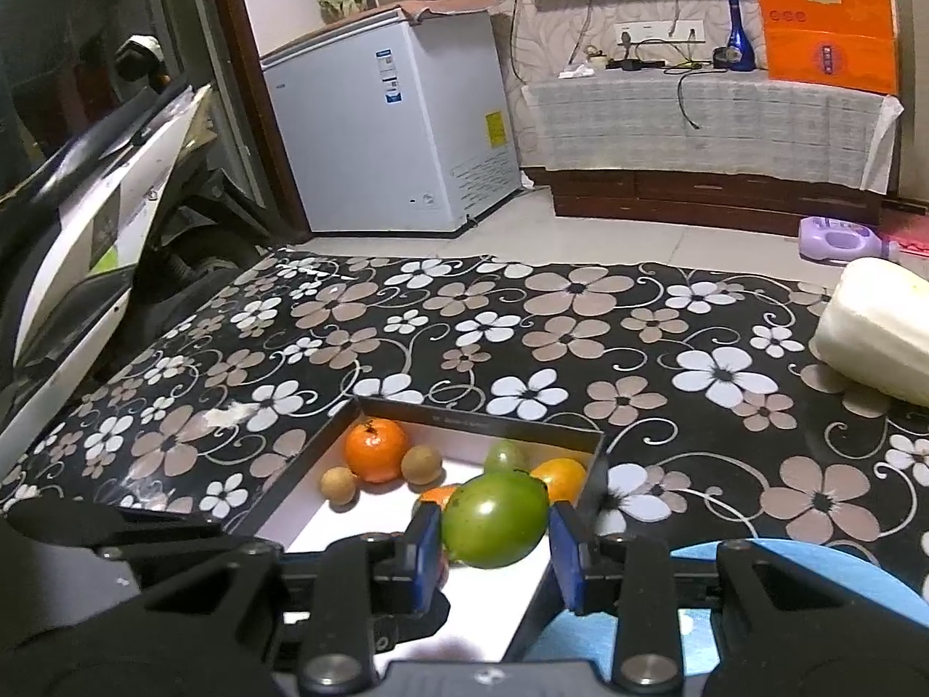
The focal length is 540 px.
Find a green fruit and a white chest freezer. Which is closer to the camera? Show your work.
Green fruit: pixel (495, 528), depth ≈ 13.8 cm
White chest freezer: pixel (396, 139), depth ≈ 179.2 cm
Comparison: 13.8 < 179.2
Answer: green fruit
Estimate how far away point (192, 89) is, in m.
1.055
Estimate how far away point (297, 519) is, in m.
0.319
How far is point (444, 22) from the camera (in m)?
1.609
